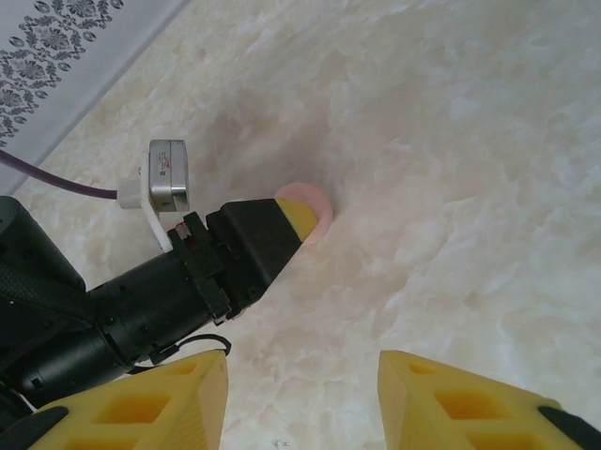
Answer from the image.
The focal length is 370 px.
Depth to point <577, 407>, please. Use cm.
20.9 centimeters.
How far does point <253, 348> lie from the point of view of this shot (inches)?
12.8 inches.
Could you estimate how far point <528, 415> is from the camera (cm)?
6.0 centimeters.
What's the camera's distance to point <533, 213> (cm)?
23.5 centimeters.
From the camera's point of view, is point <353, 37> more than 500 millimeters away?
No.
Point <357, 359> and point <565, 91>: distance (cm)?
23.2 centimeters.
